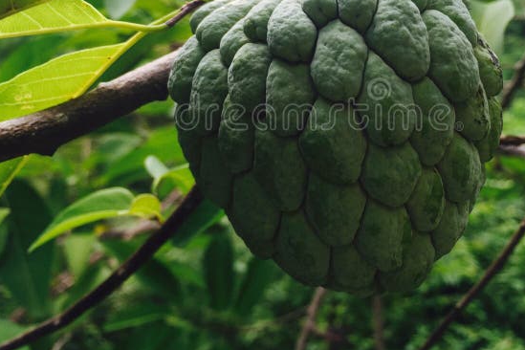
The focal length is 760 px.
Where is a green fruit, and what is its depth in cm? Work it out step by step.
Position in the image: (340, 121)
Endpoints: (208, 4), (461, 230)
Size in the image = sqrt((461 - 208)^2 + (230 - 4)^2) = 339 px
Physical size ≈ 7.4 cm
Depth = focal length * physical size / size in the image = 760 * 7.4 / 339 = 16.6 cm
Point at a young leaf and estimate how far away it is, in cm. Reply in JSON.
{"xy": [50, 20], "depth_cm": 17.3}
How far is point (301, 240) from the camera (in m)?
0.166
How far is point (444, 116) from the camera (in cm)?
16.5
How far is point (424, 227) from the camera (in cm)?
17.0
